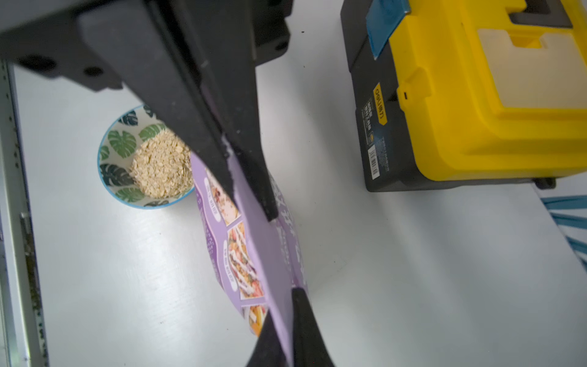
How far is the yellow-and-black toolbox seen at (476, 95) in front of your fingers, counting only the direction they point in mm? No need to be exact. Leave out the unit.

97

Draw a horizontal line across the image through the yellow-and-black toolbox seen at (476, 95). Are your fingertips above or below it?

below

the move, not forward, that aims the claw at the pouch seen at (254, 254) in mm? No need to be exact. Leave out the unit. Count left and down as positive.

12, -35

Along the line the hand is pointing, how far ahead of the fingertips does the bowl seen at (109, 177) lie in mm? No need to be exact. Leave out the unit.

141

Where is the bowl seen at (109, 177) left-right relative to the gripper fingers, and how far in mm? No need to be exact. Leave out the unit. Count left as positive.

200

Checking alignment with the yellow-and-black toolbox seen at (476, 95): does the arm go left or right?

right

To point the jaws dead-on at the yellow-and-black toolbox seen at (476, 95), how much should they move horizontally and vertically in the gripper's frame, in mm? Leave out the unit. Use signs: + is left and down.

-135, -73

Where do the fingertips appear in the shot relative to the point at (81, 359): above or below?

above

